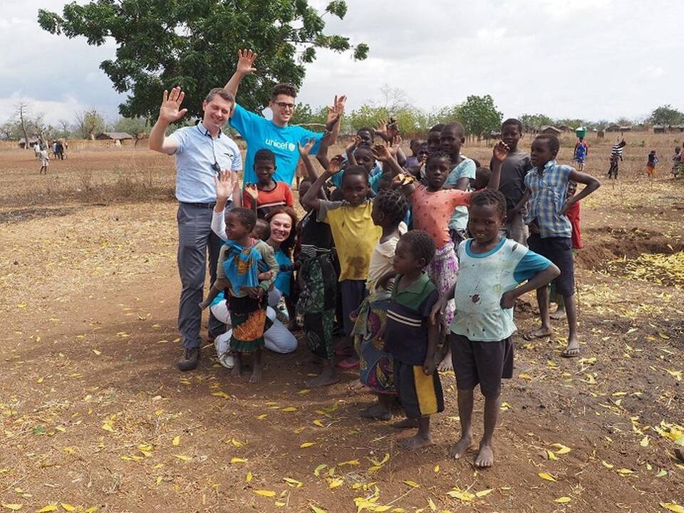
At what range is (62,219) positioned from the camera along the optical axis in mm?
11539

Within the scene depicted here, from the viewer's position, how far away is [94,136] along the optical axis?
74.8m

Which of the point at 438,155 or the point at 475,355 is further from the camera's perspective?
the point at 438,155

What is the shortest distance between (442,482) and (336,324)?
5.80 ft

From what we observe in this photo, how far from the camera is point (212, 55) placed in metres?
13.5

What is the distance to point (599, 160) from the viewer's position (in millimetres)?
27641

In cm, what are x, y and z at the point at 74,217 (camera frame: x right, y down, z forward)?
(-565, -82, 1170)

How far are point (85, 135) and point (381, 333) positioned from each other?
283ft

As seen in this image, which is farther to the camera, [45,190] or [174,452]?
[45,190]

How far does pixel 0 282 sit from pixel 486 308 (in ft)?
21.4

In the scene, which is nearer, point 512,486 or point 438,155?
point 512,486

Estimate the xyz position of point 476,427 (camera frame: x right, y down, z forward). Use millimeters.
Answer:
(820, 1042, 3383)

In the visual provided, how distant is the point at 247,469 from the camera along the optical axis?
120 inches

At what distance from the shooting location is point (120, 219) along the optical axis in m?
11.5

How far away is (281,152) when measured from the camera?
15.2 feet

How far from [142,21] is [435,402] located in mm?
13370

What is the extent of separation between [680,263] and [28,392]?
8062mm

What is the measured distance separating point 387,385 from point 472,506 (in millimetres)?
894

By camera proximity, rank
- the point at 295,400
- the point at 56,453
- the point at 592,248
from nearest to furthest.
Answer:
the point at 56,453 < the point at 295,400 < the point at 592,248

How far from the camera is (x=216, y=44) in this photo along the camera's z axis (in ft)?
44.5

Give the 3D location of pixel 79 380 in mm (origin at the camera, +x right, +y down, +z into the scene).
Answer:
(-2012, 947, 4246)

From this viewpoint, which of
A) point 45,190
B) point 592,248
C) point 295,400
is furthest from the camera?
point 45,190

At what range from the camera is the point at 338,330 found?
4414mm
